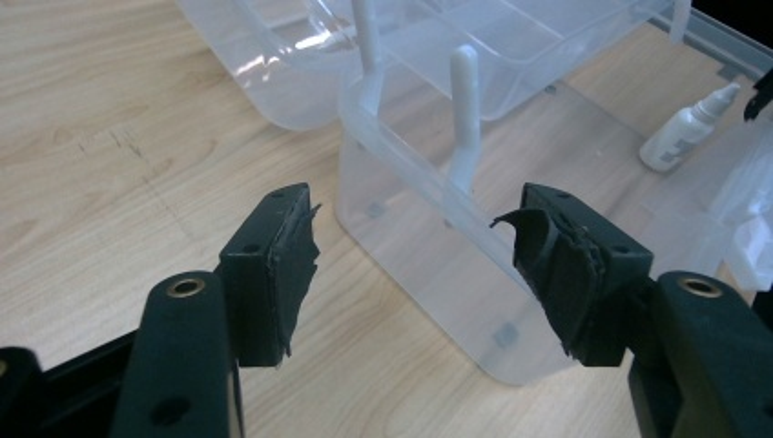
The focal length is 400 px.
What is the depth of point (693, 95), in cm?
45.7
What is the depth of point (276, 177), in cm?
28.2
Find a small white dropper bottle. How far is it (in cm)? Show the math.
Pixel: (686, 128)
Opposite edges: (680, 112), (706, 138)
Apparent span = √((706 − 680)² + (138 − 112)²) = 37 px
Physical span ≈ 2.9 cm
Distance = focal length × physical span / apparent span = 400 × 2.9 / 37 = 31.4 cm
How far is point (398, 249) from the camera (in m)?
0.230
